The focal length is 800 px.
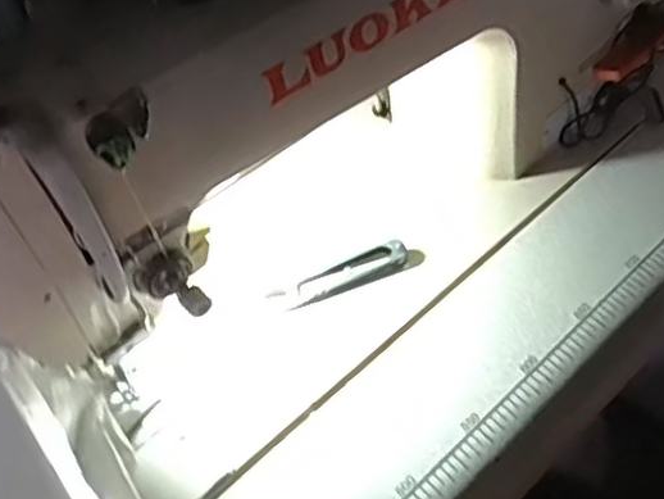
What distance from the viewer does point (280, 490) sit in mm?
438

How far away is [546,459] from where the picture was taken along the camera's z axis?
69.7cm

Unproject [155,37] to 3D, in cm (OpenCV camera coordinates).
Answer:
(-7.4, -8.9, 34.0)

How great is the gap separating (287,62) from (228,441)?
0.220m

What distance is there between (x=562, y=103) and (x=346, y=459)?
0.281m

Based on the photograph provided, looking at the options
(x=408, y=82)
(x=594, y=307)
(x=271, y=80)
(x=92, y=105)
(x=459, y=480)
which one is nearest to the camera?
(x=92, y=105)

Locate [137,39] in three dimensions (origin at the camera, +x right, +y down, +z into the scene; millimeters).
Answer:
(-81, -88, 337)

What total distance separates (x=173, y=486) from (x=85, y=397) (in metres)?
0.071

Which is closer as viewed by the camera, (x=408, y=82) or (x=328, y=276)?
(x=328, y=276)

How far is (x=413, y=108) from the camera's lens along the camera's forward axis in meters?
0.597

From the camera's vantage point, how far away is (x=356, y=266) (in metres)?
0.524

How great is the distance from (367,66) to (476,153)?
0.202 m

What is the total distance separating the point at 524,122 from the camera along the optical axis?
52.8cm

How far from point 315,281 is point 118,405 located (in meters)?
0.140

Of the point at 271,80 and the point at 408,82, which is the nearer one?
the point at 271,80

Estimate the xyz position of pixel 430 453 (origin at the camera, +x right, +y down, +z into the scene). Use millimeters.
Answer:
(54, 112, 443)

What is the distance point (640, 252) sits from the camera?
1.685 ft

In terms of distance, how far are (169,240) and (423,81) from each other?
0.902 feet

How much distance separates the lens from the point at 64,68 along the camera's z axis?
12.88 inches

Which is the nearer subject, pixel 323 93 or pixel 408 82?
pixel 323 93

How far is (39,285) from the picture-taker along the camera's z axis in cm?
34.0

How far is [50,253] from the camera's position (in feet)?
1.092

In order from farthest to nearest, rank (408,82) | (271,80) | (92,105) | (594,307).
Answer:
(408,82) > (594,307) > (271,80) > (92,105)
